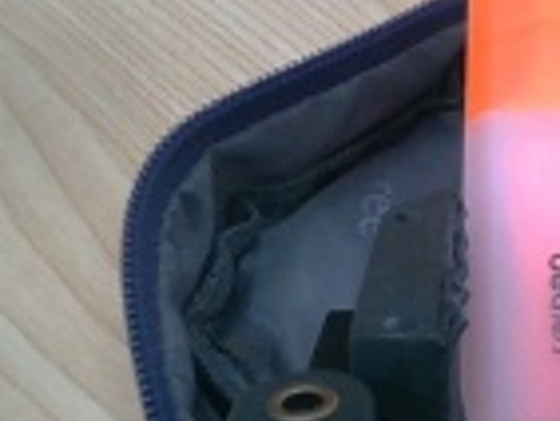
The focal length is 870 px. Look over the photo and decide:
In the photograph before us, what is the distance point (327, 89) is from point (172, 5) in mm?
96

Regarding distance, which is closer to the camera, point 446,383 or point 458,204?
point 446,383

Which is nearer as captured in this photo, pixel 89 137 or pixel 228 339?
pixel 228 339

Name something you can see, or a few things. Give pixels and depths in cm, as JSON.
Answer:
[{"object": "highlighter", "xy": [558, 216], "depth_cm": 8.5}]

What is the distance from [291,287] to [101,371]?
45 mm

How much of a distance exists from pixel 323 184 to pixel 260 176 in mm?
16

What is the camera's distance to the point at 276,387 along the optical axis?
7.3 cm

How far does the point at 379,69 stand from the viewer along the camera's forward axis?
0.165 metres

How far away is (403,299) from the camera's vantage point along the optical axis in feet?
0.250

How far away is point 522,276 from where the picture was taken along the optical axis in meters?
0.084

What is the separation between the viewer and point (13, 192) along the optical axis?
0.723 feet

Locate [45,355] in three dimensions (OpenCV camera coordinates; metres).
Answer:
(-0.046, 0.030, 0.191)

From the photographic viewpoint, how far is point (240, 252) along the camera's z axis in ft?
0.560

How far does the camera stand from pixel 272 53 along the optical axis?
0.225m

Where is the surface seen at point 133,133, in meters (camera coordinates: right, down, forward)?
(-0.033, -0.019, 0.222)

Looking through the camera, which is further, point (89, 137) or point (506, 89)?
point (89, 137)

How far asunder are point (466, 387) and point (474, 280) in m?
0.011

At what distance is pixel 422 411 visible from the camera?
0.236 ft
